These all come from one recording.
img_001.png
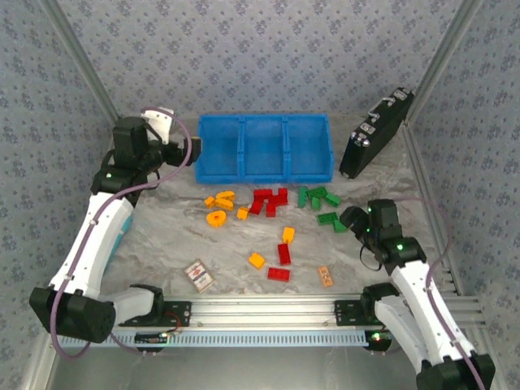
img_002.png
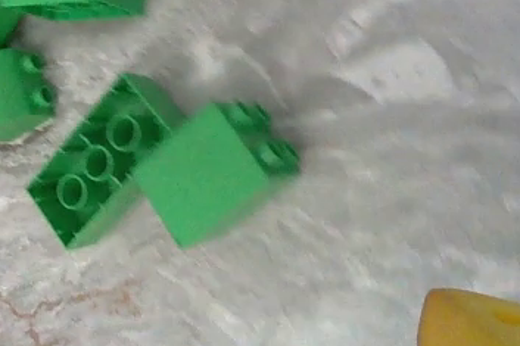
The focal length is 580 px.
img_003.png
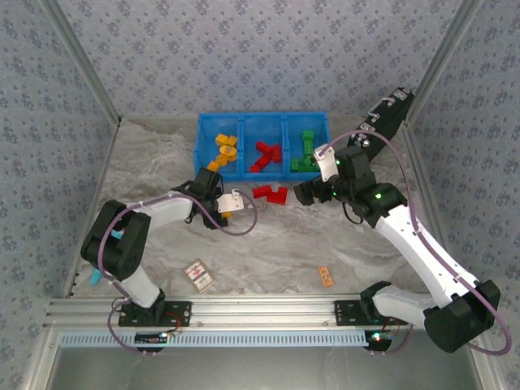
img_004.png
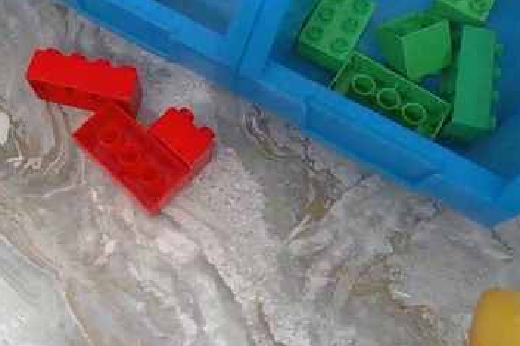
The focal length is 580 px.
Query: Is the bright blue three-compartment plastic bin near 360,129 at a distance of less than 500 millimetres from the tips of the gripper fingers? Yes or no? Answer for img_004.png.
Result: yes
